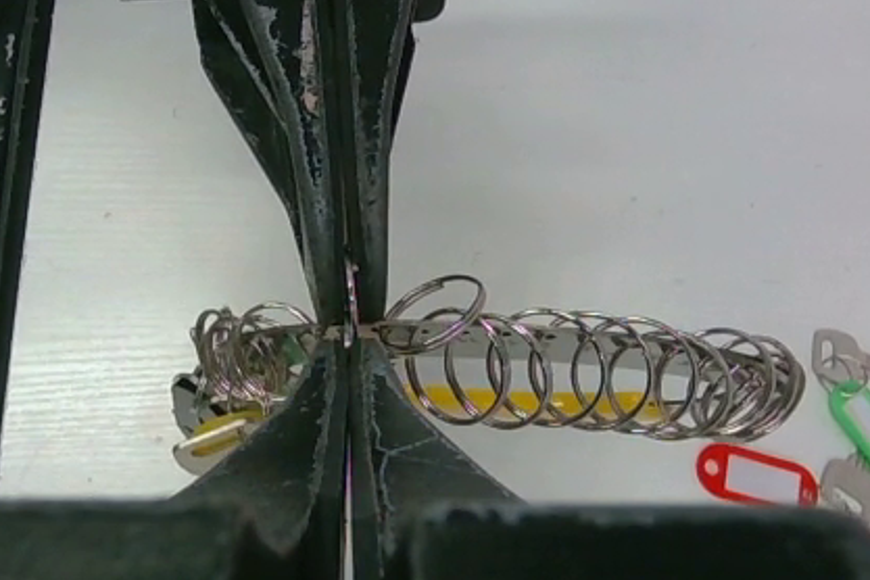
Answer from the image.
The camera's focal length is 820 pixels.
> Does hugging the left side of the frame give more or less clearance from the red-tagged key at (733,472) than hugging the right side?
more
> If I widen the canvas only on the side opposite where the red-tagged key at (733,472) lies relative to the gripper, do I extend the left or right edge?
left
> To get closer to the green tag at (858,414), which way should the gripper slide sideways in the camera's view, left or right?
right
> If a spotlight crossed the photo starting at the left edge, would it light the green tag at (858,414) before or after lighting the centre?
after
